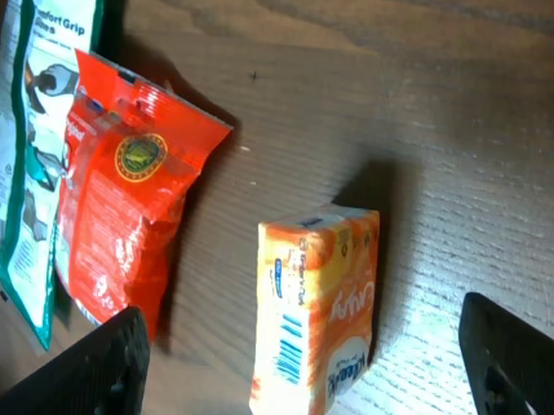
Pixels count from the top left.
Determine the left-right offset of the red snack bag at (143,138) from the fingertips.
Left 79 mm

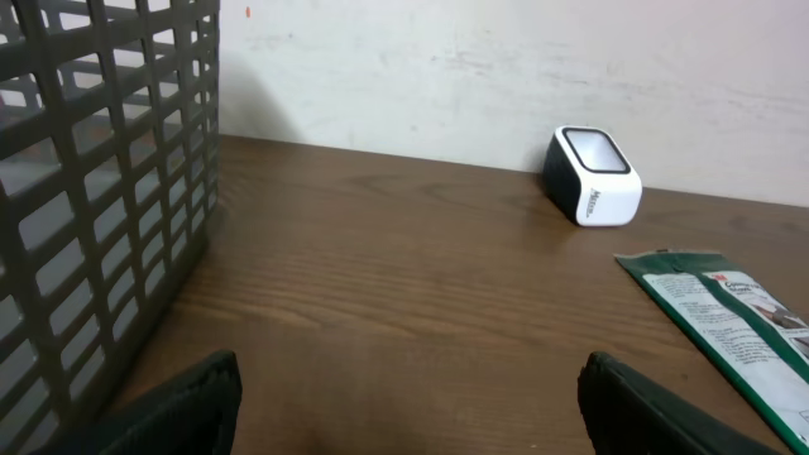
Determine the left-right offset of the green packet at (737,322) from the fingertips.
Right 292 mm

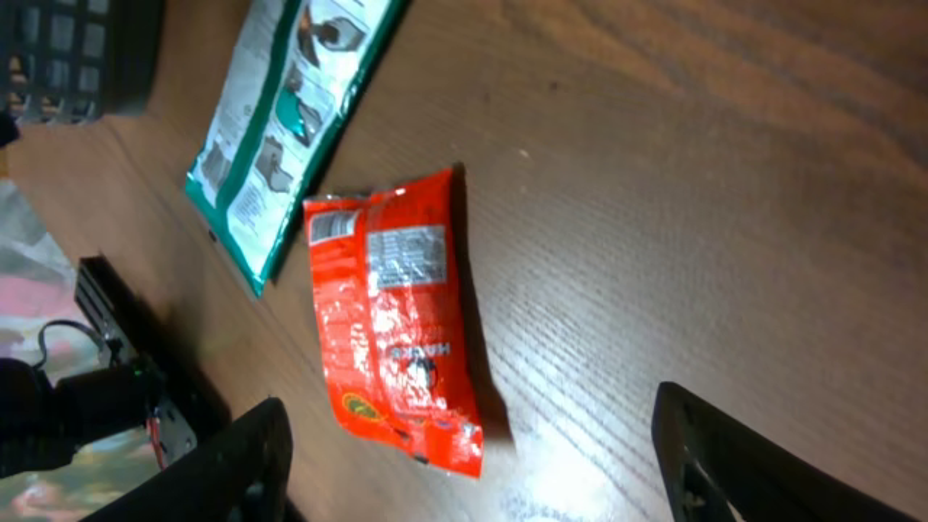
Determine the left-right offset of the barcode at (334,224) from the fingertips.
Left 76 mm

